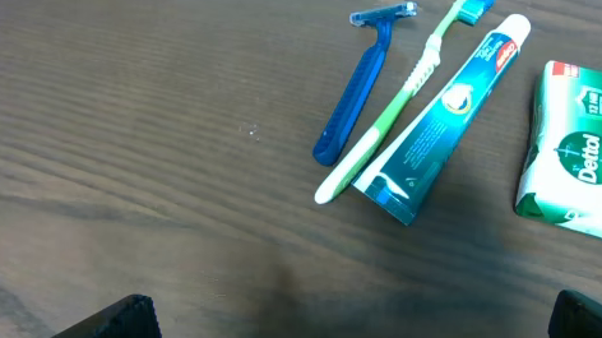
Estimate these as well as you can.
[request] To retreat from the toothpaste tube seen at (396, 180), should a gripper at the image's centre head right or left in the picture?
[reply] left
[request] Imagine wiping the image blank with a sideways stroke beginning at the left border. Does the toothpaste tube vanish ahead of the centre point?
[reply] no
